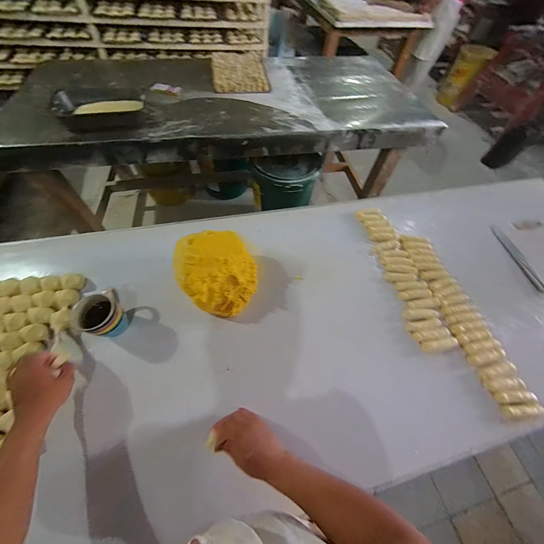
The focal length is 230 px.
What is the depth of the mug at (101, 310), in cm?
55.6
